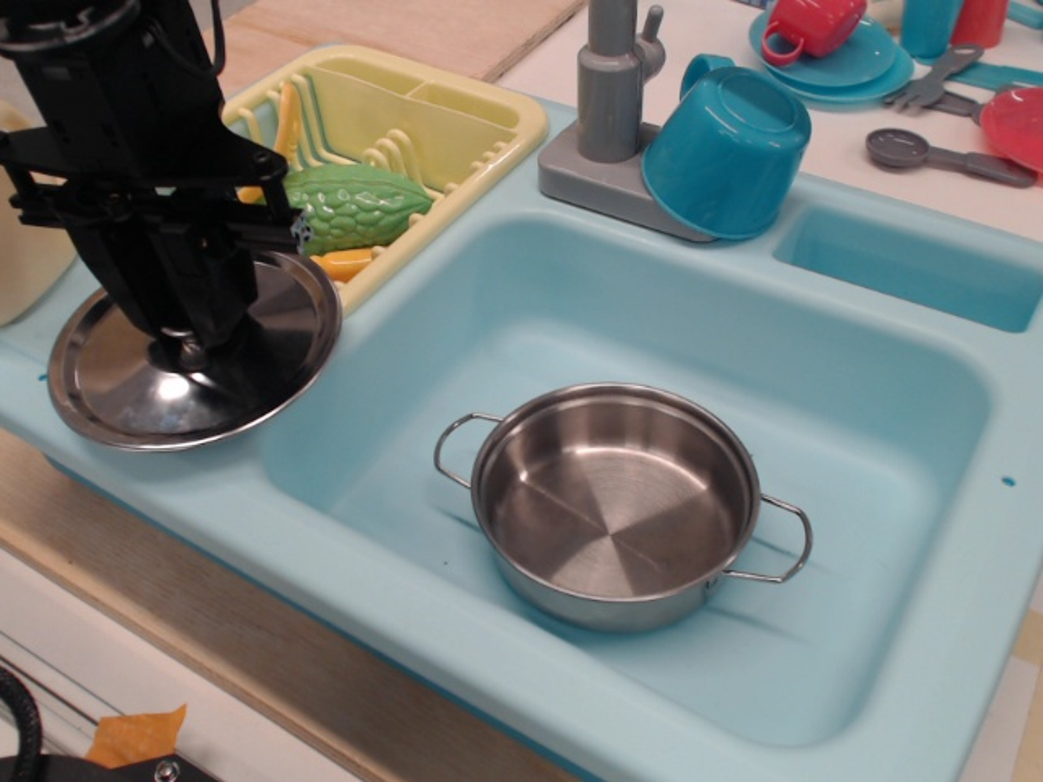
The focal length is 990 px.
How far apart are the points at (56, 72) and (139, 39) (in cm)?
2.3
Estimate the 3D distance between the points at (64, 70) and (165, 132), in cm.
3.1
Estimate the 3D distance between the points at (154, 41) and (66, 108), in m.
0.03
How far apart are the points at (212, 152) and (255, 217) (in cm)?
2.2
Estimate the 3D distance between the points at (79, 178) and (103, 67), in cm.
4.3
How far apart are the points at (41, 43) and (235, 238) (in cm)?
7.4
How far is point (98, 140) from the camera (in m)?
0.28
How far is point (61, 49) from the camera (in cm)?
24.8
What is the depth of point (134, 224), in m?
0.31
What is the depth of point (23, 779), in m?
0.26
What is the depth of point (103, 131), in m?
0.27
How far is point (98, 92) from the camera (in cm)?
26.3
